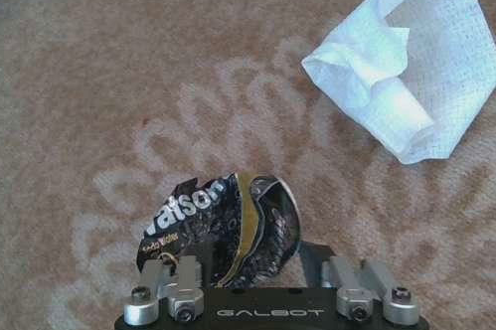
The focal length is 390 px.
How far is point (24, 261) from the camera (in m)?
0.29
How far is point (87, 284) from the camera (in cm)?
26.8
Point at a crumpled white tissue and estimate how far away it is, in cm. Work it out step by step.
Pixel: (412, 83)
Edge pixels: (360, 123), (479, 4)
Span in pixels = √((479 - 360)² + (123 - 4)²) = 168 px
True span ≈ 10.3 cm
Depth = focal length · true span / span in pixels = 390 · 10.3 / 168 = 23.9 cm
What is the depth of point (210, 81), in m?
0.32
